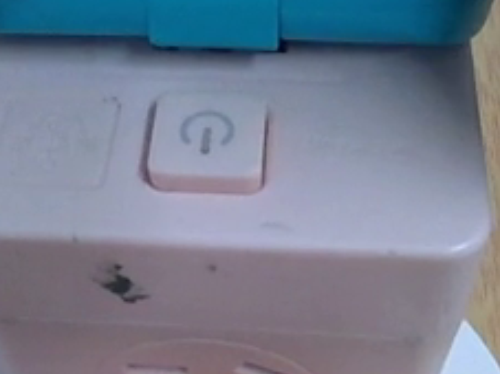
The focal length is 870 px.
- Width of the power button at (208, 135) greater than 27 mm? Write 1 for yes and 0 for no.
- 0
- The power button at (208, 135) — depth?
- 90 mm.
